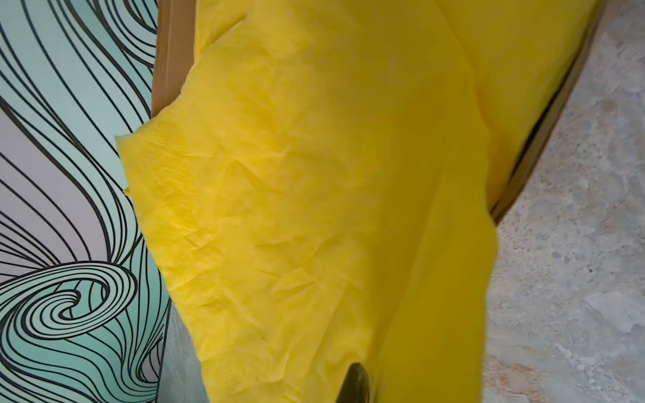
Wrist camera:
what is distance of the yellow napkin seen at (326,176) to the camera 0.153 metres.
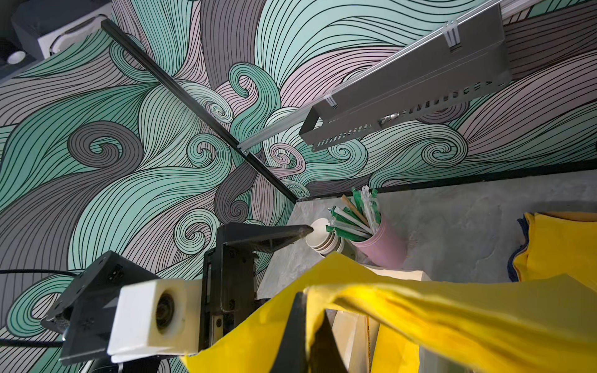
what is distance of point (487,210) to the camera 0.519 metres.
